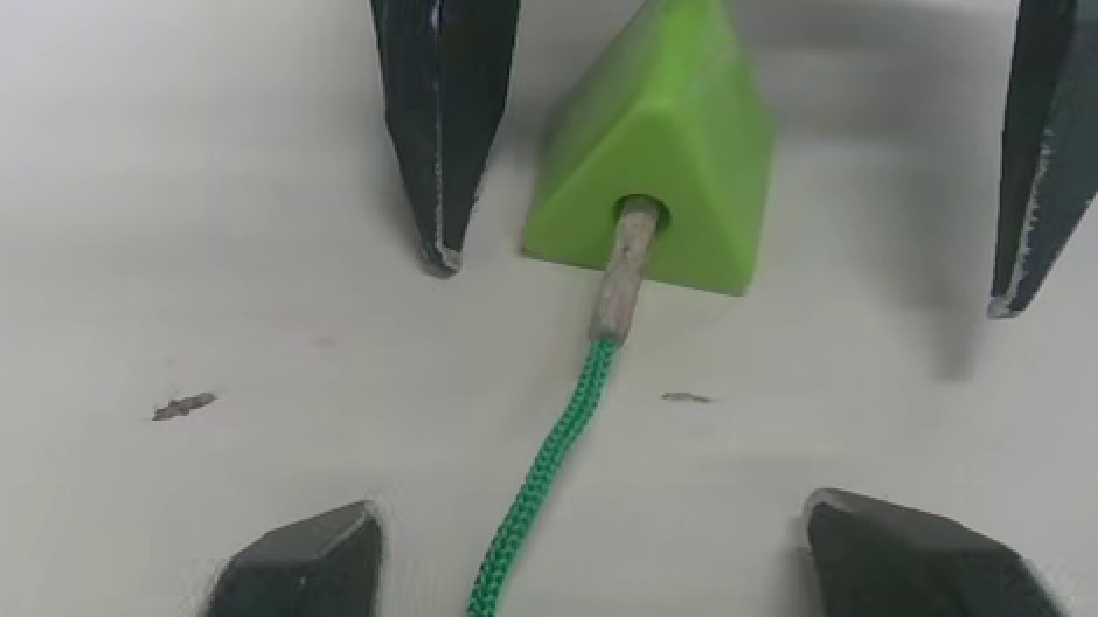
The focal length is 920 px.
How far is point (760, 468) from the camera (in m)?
0.110
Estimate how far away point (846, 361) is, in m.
0.119
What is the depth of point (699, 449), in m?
0.111
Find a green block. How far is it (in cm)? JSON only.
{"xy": [666, 120], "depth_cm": 10.8}
